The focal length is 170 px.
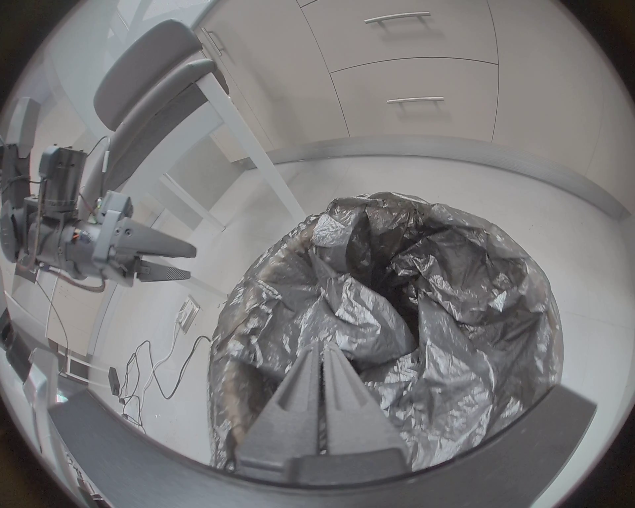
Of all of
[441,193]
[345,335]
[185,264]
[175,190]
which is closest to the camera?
[345,335]

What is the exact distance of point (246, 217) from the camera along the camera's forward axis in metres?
0.690

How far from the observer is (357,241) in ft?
0.411

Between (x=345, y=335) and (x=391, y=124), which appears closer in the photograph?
(x=345, y=335)

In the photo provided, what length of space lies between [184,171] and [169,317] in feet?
2.399

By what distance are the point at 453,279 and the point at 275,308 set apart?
13.1cm

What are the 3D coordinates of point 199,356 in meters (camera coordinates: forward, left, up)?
(0.409, 0.355, -0.310)

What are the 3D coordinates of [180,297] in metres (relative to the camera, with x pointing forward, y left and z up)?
(0.593, 0.575, -0.186)

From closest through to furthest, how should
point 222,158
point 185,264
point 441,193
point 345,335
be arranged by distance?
point 345,335 < point 441,193 < point 185,264 < point 222,158

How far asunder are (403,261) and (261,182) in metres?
0.865

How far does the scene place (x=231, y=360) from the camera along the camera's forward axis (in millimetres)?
93

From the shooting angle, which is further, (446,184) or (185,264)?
(185,264)

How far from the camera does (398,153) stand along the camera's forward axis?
0.548 m

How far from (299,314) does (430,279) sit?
0.099 meters

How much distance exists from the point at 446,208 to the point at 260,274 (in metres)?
0.150

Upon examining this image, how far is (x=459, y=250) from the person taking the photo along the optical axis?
0.322ft

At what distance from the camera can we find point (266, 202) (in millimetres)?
690

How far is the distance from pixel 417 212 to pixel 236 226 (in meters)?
0.715

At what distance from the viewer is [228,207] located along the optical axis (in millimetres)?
826

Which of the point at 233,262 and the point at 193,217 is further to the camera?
the point at 193,217

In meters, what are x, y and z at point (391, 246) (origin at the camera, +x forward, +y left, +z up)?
(0.137, -0.062, 0.006)

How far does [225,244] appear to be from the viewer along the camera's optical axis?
2.111 feet

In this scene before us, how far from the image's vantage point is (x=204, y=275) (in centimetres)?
59.6
